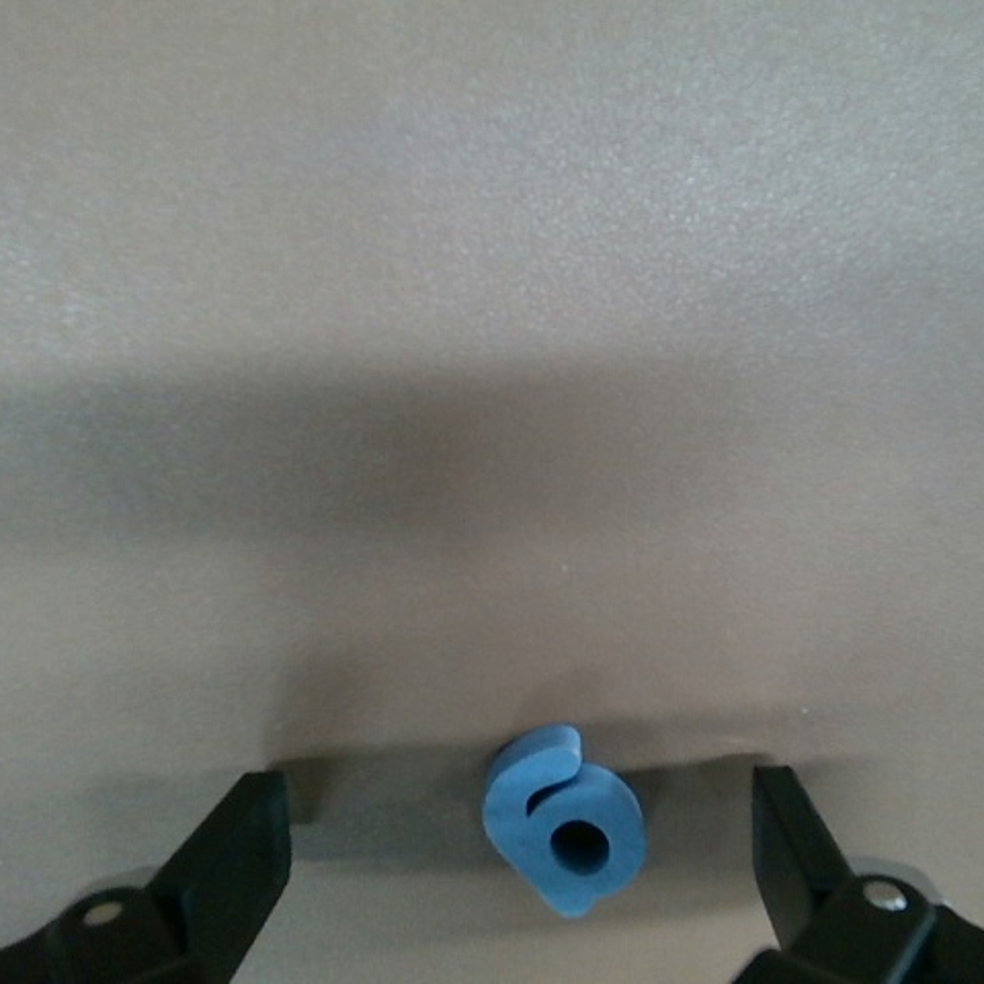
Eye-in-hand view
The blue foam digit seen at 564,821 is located 2.7 centimetres from the end effector's fingertips.
